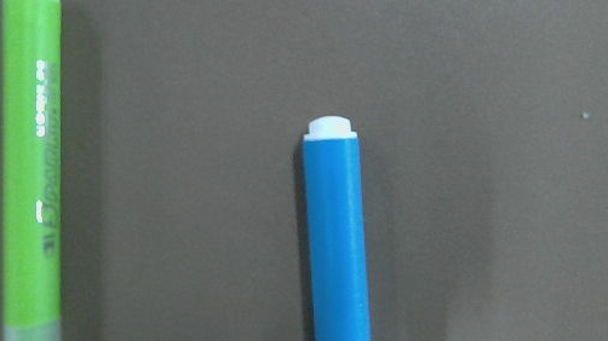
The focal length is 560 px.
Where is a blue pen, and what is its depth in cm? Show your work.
Position in the image: (332, 150)
Edges: (311, 268), (364, 265)
Size in the image = √((364 - 311)² + (268 - 265)²) = 53 px
Physical size ≈ 1.5 cm
Depth = focal length × physical size / size in the image = 560 × 1.5 / 53 = 15.8 cm
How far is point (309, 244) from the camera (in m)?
0.162
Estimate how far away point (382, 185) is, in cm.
16.9
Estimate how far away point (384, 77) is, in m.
0.170
